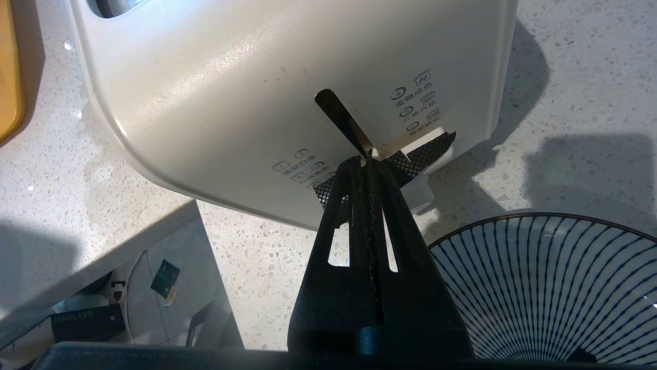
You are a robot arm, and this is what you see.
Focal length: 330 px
**Question:** The point at 17,179 and the point at 486,256: distance, in inches?
**Answer:** 19 in or so.

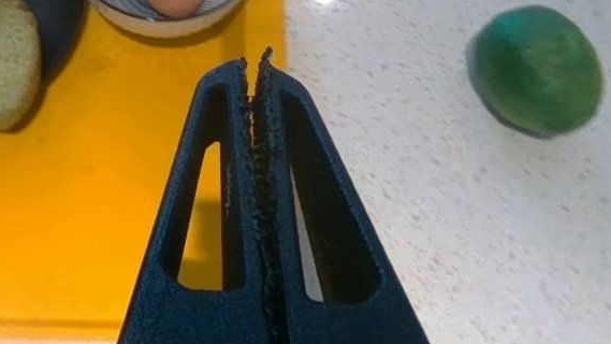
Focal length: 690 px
**Question:** The point at 594,91 and the point at 593,269: distance, in inches?
**Answer:** 4 in or so.

